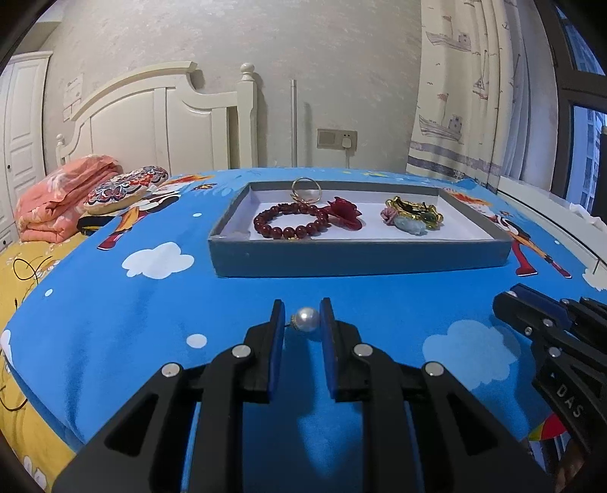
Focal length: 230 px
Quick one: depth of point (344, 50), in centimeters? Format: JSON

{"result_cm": 72.2}

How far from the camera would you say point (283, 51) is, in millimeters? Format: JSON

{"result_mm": 735}

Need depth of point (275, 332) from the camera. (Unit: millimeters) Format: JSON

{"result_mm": 90}

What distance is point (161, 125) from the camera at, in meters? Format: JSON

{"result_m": 0.855}

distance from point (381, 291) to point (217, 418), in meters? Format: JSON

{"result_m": 0.141}

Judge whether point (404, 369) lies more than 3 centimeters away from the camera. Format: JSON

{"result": true}

